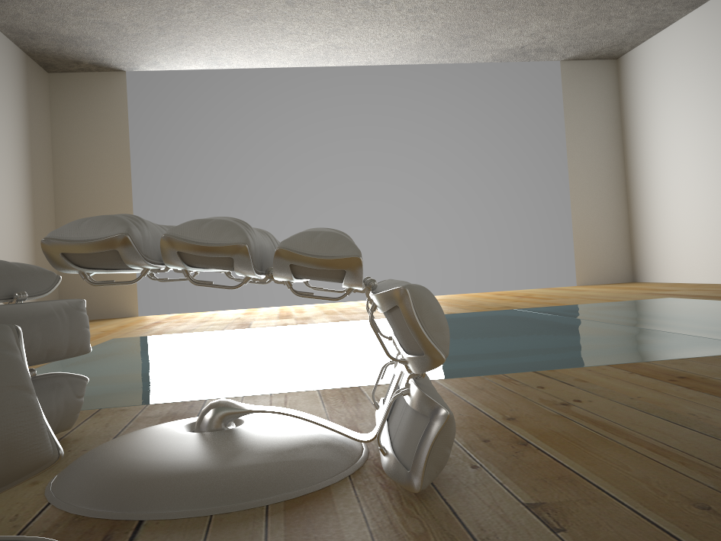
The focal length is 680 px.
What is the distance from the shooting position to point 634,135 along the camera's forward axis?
7094mm

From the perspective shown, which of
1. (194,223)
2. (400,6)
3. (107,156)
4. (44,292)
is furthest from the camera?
(107,156)

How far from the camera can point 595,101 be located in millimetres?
7297

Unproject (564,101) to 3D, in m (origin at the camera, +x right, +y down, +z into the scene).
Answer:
(2.22, -1.84, 7.25)

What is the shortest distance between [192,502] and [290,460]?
0.54 ft

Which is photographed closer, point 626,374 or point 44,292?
point 44,292

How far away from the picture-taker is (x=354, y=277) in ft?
3.17

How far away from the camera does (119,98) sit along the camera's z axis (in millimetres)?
6702

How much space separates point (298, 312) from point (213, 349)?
98.7 inches

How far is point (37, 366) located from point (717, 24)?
5.76 m

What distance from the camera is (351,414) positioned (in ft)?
5.06

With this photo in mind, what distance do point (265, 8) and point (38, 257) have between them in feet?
9.90

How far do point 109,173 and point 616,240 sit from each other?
17.5 ft

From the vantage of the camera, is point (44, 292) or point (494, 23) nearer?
point (44, 292)

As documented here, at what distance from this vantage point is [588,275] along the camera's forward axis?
286 inches

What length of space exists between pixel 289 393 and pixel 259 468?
83 centimetres

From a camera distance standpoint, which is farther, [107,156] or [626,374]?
[107,156]

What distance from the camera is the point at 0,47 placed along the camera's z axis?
5465 millimetres

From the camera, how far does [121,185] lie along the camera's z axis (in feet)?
22.0

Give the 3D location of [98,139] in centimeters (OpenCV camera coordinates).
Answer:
(-260, -130, 668)

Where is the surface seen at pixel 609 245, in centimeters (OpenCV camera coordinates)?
(270, -27, 730)

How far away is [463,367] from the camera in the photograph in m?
2.12

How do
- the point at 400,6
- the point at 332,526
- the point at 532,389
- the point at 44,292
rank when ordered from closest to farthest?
the point at 332,526, the point at 44,292, the point at 532,389, the point at 400,6
